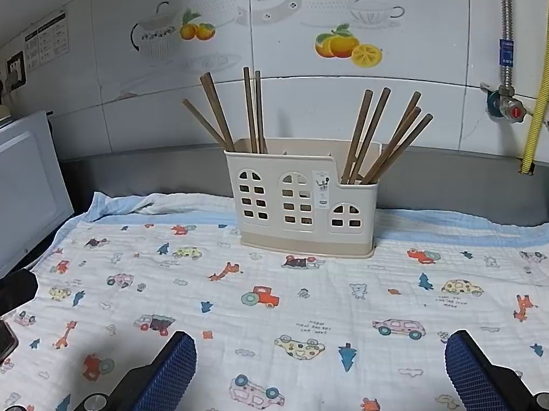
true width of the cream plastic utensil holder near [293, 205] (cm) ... 18.9
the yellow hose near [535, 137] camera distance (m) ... 0.434
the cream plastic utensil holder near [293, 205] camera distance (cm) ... 41.8
